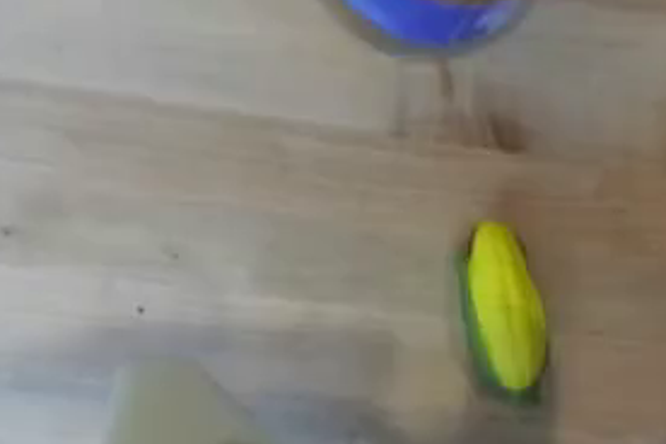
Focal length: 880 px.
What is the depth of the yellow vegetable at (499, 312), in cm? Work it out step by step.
Real size ≈ 4.1 cm
Opposite edges: (460, 318), (544, 306)
Size in pixels = sqrt((544 - 460)^2 + (318 - 306)^2) = 85 px
Depth = focal length * real size / size in pixels = 880 * 4.1 / 85 = 42.4 cm
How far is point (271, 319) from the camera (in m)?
0.43
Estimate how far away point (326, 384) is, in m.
0.43
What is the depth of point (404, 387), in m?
0.43
